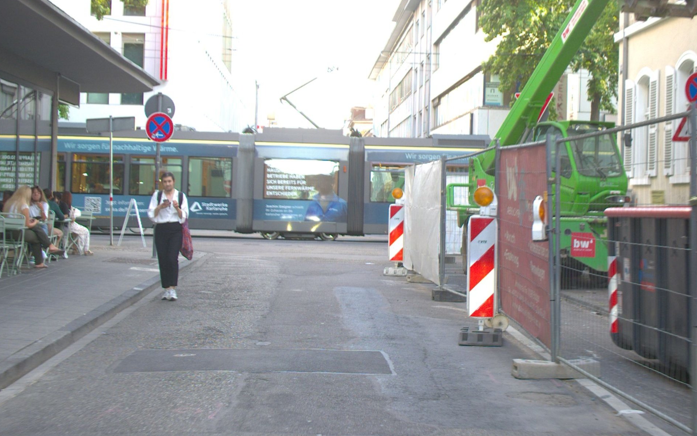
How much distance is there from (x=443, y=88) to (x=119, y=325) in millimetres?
57151

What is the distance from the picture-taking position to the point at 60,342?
37.6 ft

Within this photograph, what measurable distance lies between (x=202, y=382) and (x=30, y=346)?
86.0 inches

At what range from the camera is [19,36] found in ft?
61.9

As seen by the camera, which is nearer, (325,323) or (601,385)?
(601,385)

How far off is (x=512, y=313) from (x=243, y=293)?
18.6 feet

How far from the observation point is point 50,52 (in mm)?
20993

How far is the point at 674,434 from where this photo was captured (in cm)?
837

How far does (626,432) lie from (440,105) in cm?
6197

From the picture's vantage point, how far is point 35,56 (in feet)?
71.0

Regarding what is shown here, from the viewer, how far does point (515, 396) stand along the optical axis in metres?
9.56

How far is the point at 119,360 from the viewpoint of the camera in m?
11.0

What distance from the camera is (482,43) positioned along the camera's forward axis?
2094 inches

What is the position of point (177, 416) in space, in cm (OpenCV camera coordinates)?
(-111, 128, 819)

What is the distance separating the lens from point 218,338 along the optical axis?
12.5m

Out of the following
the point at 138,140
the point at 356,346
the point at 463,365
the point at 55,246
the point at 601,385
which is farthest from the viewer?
the point at 138,140

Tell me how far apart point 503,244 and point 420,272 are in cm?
1051

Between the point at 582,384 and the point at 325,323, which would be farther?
the point at 325,323

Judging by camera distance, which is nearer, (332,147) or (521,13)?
(332,147)

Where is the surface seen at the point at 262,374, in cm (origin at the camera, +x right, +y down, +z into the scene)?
(-69, 126, 1018)

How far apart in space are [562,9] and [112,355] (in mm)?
37235

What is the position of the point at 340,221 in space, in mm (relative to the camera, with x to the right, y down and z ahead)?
(-235, 106, 39034)

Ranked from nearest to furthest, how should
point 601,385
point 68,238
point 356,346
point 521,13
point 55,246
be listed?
point 601,385 < point 356,346 < point 55,246 < point 68,238 < point 521,13
